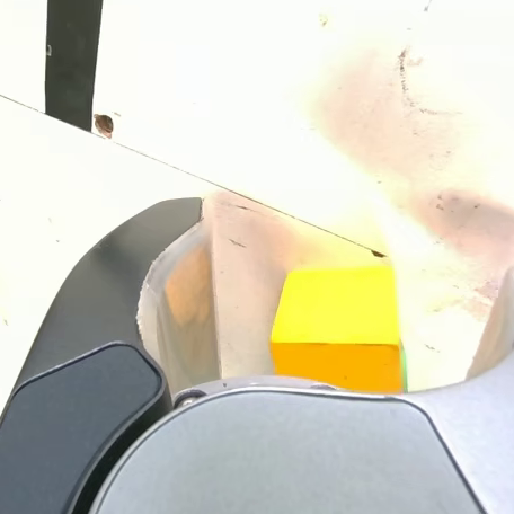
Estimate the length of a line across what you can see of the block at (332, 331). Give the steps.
Physical size ≈ 3.9 cm
Edges: (272, 335), (398, 328)
Size in the image = √((398 − 272)² + (335 − 328)²) = 126 px
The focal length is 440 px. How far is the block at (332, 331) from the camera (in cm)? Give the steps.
Distance = focal length × physical size / size in the image = 440 × 3.9 / 126 = 13.6 cm
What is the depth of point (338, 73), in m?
0.132
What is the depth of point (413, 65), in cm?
12.5
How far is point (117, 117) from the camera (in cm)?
16.2
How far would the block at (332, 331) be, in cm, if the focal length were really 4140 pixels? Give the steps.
Distance = focal length × physical size / size in the image = 4140 × 3.9 / 126 = 128.1 cm
